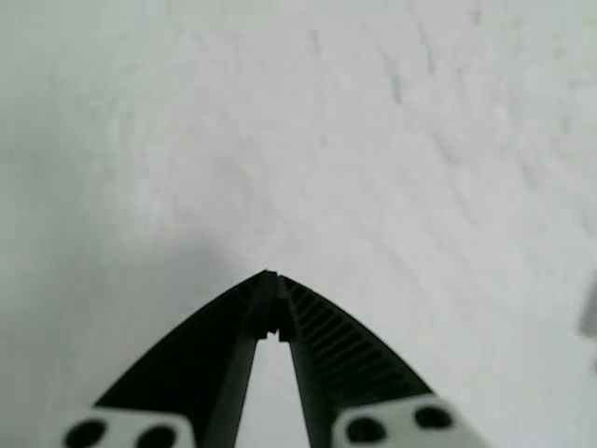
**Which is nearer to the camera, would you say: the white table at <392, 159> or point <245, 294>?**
point <245, 294>

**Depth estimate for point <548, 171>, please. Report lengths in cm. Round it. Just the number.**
17

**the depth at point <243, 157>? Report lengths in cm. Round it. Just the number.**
17

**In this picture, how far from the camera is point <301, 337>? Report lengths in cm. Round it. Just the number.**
10

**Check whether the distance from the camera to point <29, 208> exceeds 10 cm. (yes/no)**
Yes

